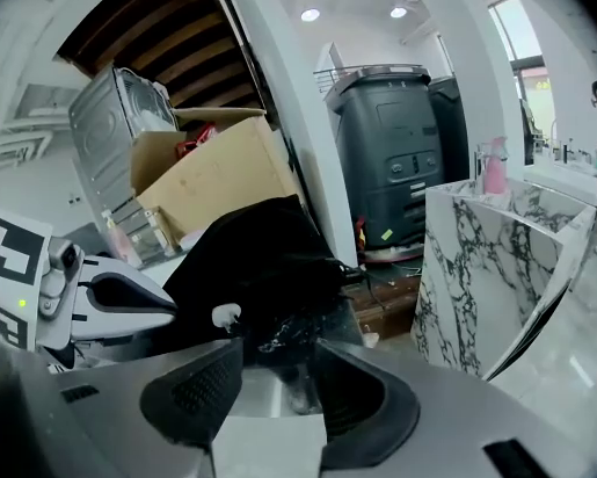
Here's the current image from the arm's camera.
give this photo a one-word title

clutter

Can you tell how far the dark bin near <398, 154> is from the camera?

30.8 in

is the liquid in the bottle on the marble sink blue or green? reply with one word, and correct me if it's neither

pink

Please report the distance between the lens and the spot at <395, 212>.

34.9 in

Measure how far the dark bin near <398, 154> and the spot at <225, 146> are from each other.

30.9 in

Which one is more in the foreground, the spot at <427, 359> or the spot at <225, 146>?

the spot at <225, 146>

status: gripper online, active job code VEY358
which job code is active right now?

the active job code is VEY358.

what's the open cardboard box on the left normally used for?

it's normally used for packing, storing or shipping things.

